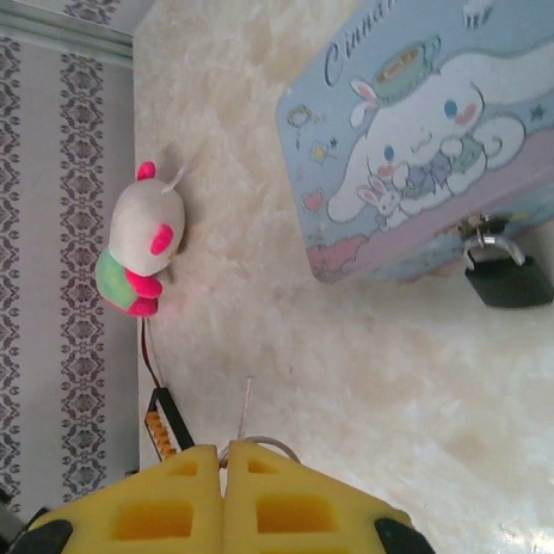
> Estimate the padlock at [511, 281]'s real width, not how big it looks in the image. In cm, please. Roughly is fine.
That'd be about 3 cm.
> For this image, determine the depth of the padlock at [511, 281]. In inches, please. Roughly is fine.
About 9 in.
